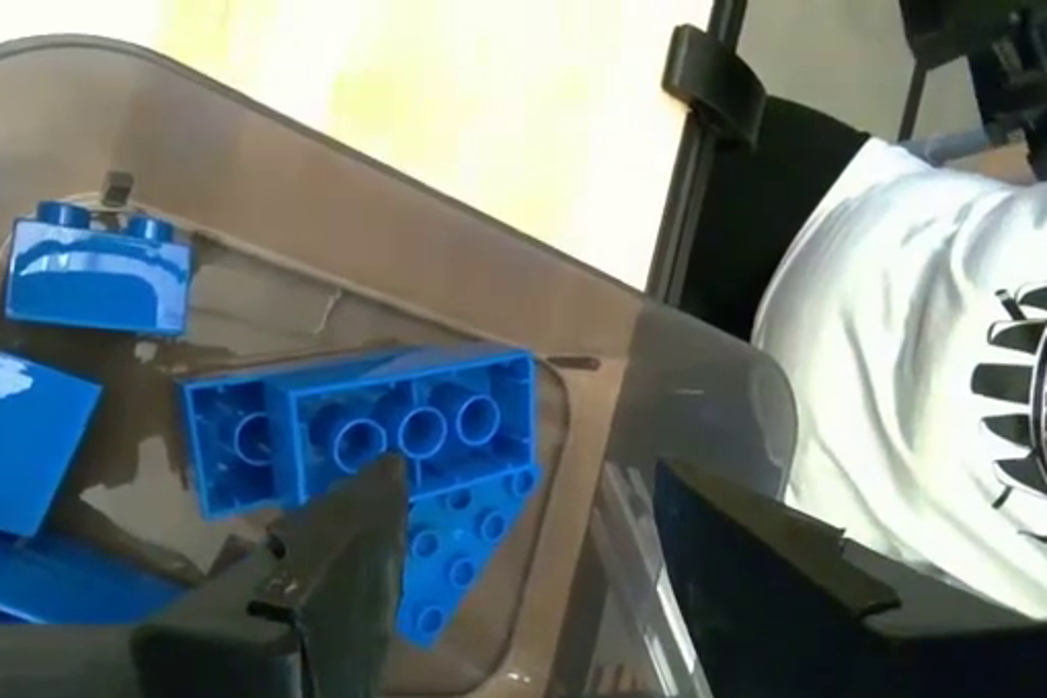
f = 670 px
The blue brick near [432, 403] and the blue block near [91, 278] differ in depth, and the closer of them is the blue block.
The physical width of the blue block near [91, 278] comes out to 1.9 centimeters.
